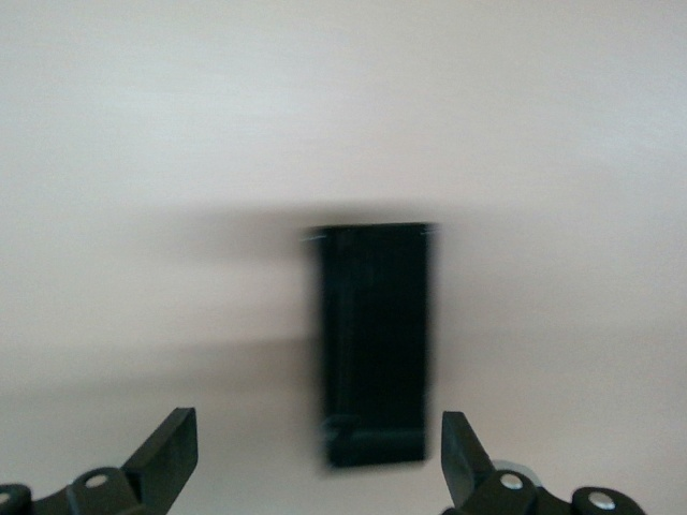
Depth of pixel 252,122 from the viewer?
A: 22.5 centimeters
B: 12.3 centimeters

A

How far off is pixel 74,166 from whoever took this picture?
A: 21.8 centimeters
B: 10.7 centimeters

A

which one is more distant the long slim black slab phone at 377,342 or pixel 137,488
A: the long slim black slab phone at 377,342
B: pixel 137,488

A

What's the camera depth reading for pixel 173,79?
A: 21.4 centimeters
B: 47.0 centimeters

A

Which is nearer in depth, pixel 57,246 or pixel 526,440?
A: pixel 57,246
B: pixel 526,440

A

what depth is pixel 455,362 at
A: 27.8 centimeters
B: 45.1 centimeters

A

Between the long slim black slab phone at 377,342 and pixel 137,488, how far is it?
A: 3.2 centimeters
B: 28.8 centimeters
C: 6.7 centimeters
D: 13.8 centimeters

D

